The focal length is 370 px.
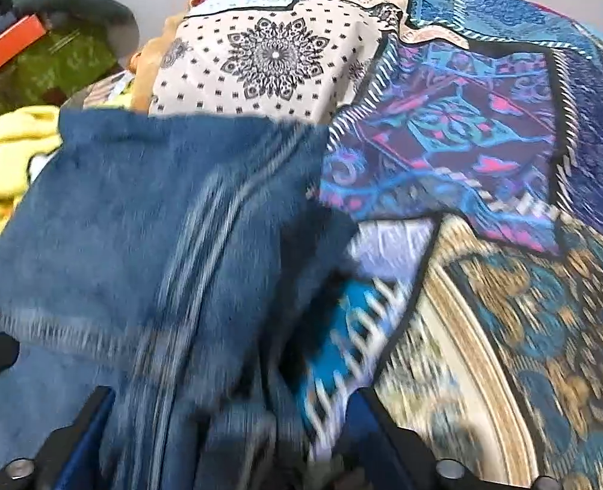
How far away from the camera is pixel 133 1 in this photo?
108.3 centimetres

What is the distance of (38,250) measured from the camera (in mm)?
153

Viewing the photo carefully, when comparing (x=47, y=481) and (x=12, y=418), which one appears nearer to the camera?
(x=47, y=481)

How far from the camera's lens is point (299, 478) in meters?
0.11

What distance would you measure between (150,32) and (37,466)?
5.049 feet

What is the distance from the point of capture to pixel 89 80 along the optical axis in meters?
1.15

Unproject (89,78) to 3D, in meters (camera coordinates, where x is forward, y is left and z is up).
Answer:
(1.148, 0.756, 0.673)

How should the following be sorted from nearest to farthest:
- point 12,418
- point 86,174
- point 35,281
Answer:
point 12,418, point 35,281, point 86,174

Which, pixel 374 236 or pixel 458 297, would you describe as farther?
pixel 374 236

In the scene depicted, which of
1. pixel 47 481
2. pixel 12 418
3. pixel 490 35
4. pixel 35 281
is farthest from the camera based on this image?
pixel 490 35

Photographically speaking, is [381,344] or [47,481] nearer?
[47,481]

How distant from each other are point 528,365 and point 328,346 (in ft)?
0.27

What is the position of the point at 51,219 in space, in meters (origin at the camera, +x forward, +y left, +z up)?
(0.162, 0.128, 0.018)

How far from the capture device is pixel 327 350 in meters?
0.15

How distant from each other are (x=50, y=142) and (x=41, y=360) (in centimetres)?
26.4

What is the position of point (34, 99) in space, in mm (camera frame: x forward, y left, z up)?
(970, 879, 556)

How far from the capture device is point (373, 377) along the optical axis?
129mm

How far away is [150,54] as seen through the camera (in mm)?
346

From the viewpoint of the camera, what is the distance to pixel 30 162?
0.874 ft

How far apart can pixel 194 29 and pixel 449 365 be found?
1.264 feet

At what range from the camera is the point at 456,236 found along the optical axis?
0.528 feet

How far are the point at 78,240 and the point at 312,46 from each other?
0.29 m

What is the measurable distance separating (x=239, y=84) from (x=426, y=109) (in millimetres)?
172
